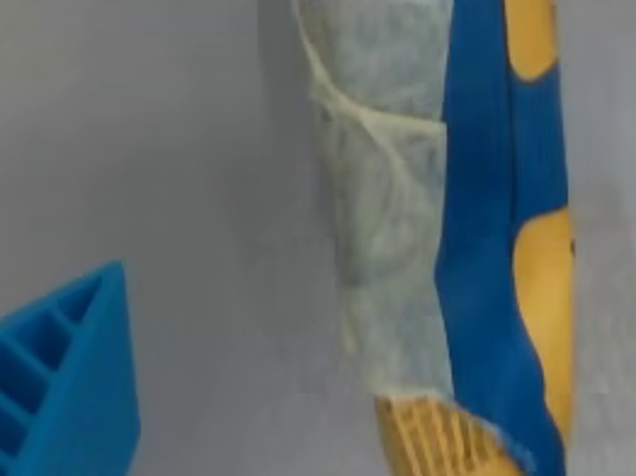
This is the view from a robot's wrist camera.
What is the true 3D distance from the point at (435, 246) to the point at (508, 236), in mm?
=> 11 mm
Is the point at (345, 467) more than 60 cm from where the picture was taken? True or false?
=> False
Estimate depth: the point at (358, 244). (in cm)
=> 19.4 cm
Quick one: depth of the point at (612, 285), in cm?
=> 23.6 cm
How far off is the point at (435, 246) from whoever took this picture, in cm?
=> 19.3 cm
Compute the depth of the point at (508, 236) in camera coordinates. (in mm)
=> 196 mm
